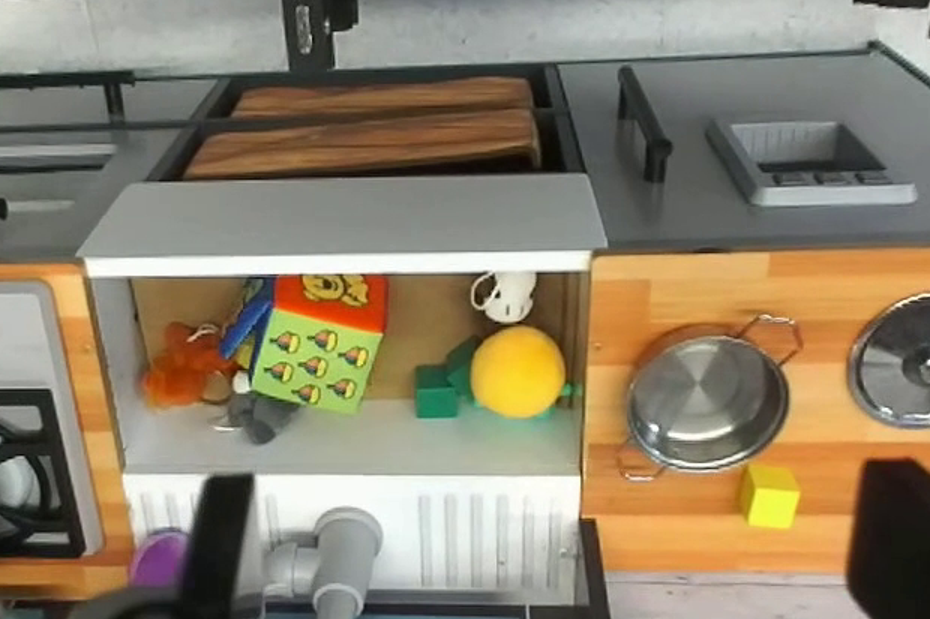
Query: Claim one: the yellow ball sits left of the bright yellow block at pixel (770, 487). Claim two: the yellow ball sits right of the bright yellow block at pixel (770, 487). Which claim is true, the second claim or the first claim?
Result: the first claim
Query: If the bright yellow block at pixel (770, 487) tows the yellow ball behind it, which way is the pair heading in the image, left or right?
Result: right
